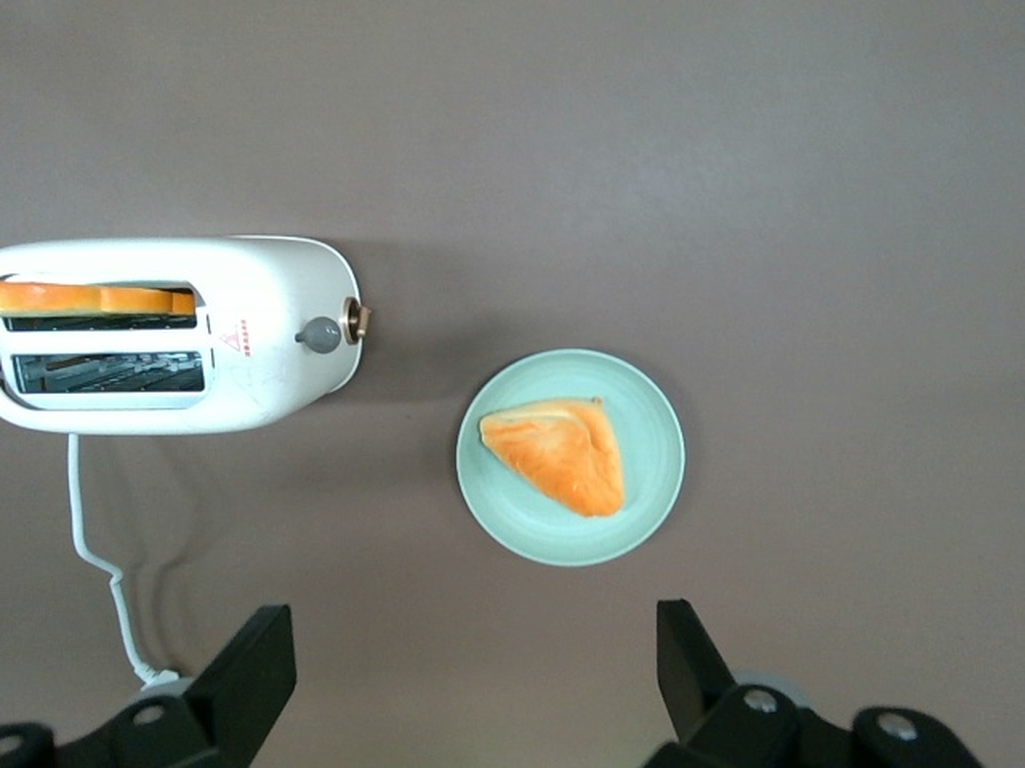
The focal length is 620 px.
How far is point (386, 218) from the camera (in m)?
0.53
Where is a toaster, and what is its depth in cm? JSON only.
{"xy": [268, 343], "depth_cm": 39.1}
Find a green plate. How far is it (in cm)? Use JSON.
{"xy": [521, 519], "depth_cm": 57.0}
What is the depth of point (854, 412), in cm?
54.3
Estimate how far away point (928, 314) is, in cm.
52.3
